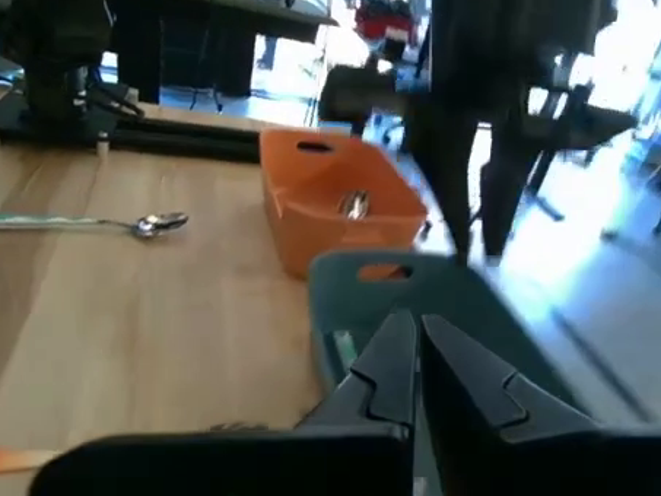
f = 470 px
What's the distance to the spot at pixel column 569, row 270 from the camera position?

roughly 2.39 m

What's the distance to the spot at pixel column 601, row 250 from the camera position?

roughly 2.67 m

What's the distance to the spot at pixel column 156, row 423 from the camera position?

roughly 0.31 m

